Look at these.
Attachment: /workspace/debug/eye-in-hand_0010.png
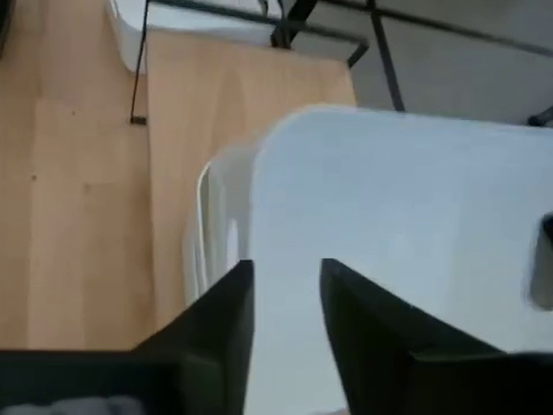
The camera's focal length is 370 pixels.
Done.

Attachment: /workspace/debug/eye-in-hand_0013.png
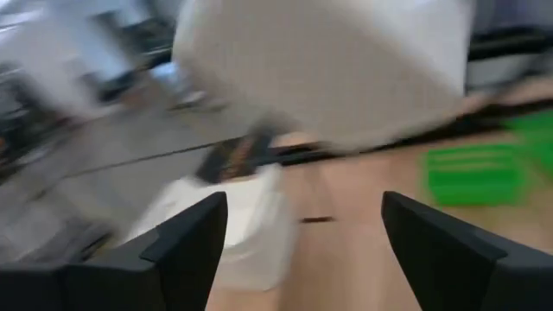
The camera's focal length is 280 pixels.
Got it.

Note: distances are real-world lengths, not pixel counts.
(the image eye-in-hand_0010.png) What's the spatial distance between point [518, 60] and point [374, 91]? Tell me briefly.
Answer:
Roughly 147.5 centimeters.
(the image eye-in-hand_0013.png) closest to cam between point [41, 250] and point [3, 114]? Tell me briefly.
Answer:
Point [41, 250], by the look of it.
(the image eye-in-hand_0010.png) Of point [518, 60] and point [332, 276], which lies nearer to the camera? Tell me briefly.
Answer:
Point [332, 276].
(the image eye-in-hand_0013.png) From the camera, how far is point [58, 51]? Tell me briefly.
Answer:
402.6 centimeters from the camera.
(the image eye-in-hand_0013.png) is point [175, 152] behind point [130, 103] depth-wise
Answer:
No.
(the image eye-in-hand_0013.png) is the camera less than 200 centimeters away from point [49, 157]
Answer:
No.
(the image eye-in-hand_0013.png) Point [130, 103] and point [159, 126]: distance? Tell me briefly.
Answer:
~75.2 centimeters
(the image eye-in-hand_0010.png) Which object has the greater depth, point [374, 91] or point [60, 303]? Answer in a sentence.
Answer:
I'd go with point [374, 91].
